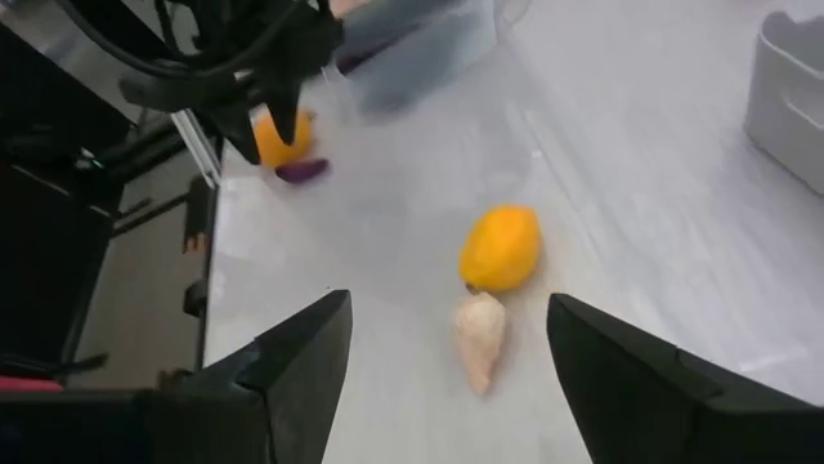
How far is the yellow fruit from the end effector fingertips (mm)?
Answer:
About 177 mm.
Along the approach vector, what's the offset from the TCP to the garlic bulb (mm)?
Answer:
About 129 mm.
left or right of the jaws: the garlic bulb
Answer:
Right.
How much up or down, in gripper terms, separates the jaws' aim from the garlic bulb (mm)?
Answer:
99 mm down.
